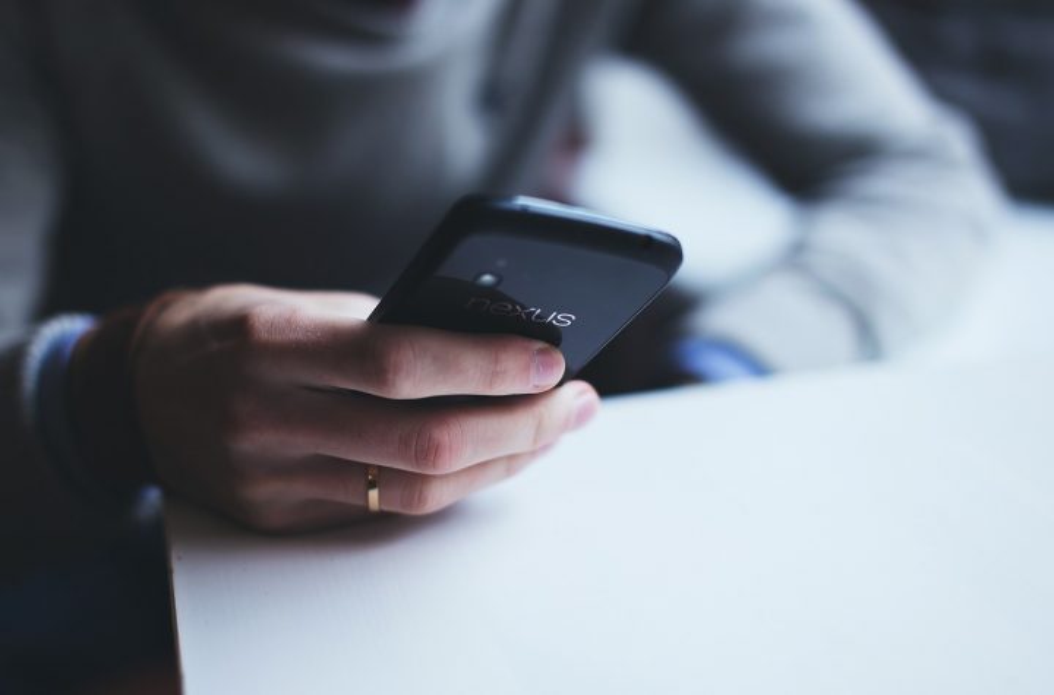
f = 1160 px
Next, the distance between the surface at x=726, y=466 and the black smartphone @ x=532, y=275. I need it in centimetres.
13.6 cm
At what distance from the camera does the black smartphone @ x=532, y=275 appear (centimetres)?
30.9 cm
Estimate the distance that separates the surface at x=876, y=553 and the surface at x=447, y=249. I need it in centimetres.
17.7 cm
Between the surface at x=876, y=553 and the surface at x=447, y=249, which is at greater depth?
the surface at x=876, y=553
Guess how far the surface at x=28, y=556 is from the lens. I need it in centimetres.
43.7 cm
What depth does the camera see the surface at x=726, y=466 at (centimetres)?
40.9 cm
